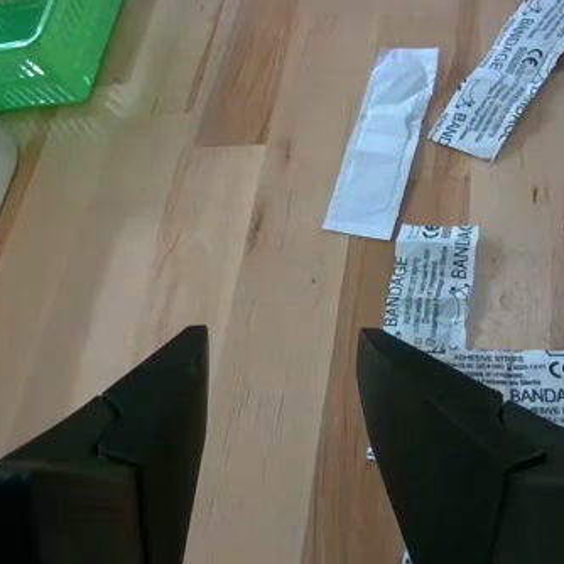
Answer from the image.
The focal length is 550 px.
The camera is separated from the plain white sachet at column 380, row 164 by 22.8 centimetres.
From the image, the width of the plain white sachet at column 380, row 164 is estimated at 2.7 centimetres.
